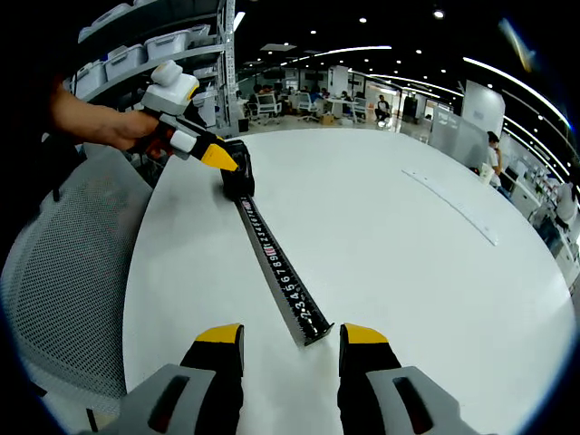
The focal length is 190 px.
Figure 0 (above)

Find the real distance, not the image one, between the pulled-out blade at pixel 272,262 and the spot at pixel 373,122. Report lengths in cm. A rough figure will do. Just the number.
568
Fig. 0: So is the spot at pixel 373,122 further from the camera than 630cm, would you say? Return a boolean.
false
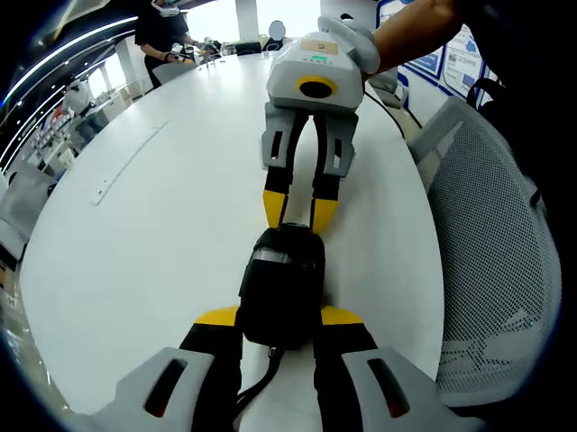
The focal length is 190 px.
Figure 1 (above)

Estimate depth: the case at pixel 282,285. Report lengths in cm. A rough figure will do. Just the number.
9
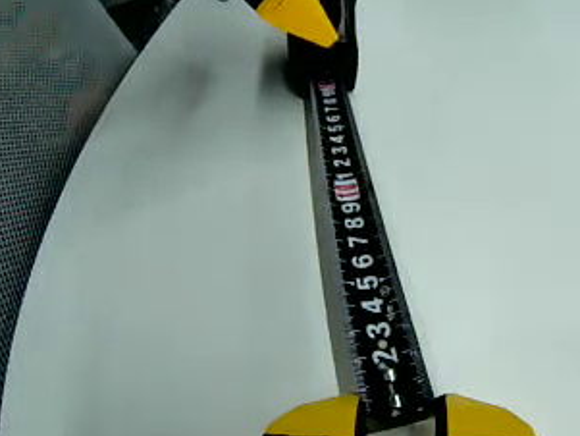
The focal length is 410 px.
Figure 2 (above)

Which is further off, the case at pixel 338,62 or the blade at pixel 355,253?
case
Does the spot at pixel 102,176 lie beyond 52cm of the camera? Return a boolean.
false
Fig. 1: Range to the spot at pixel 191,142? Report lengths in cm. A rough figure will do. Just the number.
33
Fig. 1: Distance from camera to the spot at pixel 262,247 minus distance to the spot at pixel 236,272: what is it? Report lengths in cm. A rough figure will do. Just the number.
-9
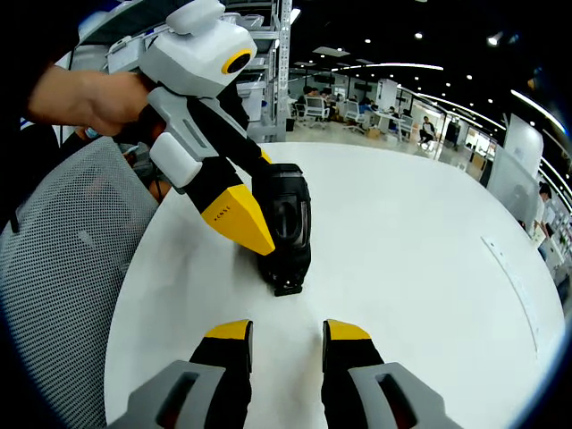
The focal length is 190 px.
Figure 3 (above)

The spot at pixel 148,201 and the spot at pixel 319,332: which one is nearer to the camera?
spot at pixel 319,332
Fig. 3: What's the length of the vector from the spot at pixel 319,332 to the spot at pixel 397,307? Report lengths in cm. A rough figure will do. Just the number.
8
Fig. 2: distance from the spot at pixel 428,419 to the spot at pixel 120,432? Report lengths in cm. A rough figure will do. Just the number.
12
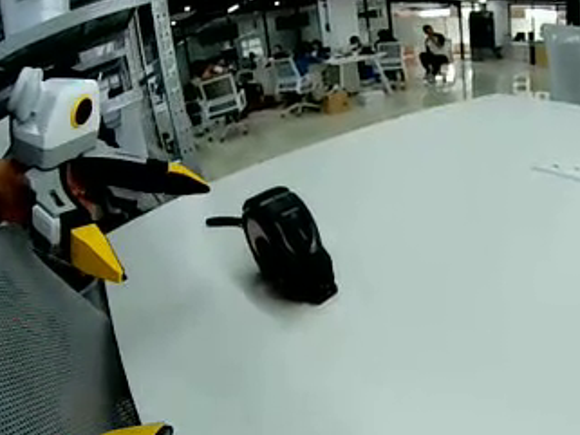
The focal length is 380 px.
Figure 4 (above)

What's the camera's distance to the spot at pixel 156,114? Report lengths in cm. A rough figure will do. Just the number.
145
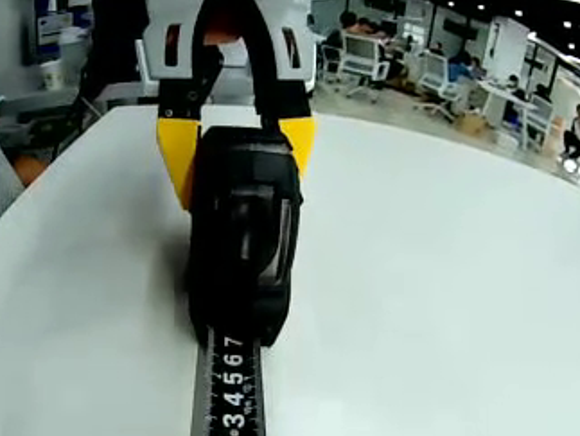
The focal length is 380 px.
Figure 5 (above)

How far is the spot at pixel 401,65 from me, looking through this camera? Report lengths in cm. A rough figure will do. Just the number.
478
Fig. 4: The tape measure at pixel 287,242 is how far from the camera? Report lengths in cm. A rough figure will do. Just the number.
31
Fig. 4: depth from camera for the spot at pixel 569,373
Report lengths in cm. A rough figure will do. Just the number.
18
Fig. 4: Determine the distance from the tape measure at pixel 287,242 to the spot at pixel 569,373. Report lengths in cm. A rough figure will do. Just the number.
23
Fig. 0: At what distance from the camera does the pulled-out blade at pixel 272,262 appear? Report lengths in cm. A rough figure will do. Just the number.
19
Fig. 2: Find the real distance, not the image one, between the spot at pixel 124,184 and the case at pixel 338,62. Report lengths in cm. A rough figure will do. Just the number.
15
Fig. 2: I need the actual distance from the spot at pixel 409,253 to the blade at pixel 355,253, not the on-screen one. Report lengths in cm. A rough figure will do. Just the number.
3
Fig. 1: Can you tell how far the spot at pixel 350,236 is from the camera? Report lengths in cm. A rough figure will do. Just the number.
21
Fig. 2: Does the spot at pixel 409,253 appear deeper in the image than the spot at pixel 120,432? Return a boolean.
true
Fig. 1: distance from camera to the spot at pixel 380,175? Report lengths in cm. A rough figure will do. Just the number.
26
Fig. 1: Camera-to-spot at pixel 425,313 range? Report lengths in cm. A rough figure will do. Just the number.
15
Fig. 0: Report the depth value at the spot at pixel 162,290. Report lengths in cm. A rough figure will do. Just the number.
16
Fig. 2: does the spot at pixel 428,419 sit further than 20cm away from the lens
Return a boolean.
false
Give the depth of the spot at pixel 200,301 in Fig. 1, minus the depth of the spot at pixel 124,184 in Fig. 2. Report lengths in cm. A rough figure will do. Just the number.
-7
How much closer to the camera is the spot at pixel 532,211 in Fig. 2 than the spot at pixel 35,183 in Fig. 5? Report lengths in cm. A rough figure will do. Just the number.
12
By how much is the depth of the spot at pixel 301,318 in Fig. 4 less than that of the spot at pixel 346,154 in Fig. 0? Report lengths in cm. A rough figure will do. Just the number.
14
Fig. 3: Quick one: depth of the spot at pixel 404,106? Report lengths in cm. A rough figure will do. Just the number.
405
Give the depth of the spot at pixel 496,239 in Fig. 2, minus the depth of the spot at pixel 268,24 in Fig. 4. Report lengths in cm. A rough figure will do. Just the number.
-543
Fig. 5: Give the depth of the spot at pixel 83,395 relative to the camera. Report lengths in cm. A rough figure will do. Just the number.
13
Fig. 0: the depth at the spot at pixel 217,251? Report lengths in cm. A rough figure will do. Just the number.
21
